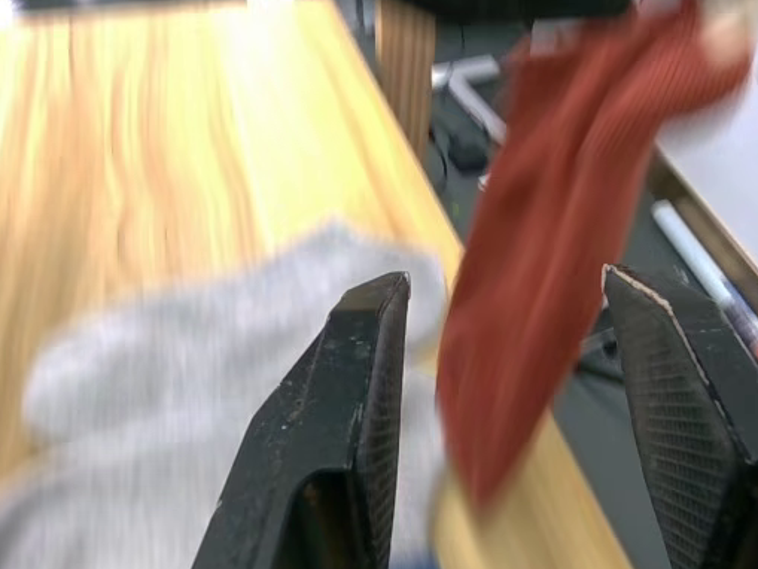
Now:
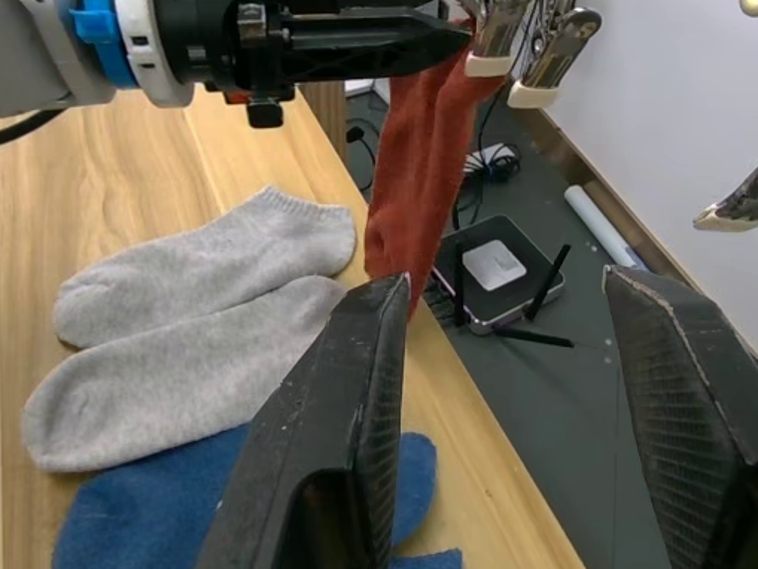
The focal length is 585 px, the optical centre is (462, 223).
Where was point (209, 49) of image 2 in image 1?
moved
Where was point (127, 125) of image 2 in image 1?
[161, 115]
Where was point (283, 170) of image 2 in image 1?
[351, 188]
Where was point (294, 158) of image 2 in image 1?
[365, 171]
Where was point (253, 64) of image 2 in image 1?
moved
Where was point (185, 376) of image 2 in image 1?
[194, 506]
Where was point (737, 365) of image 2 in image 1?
on the gripper
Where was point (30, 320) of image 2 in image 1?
out of view
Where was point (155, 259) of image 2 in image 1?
[172, 311]
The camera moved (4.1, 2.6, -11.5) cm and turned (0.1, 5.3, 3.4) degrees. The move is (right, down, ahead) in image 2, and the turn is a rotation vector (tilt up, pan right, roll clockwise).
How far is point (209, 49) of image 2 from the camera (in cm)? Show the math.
Same point in image 1: it moved, so can't triangulate
Estimated depth ≈ 21.1 cm
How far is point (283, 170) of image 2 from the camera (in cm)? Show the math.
Same point in image 1: (351, 188)
Lens distortion: small
With the camera's turn undone = (351, 188) rotated by (-0.1, -5.3, -3.4) degrees = (292, 197)
Parallax in y = 197 - 170 = 27 px
Pixels from centre = 197 - 223 = -26 px
Depth = (focal length * move down - pixels from centre * move ahead) / parallax = (585 * 2.6 - (-26) * (-11.5)) / 27 = (1521 - 299) / 27 = 1222 / 27 = 45.3 cm
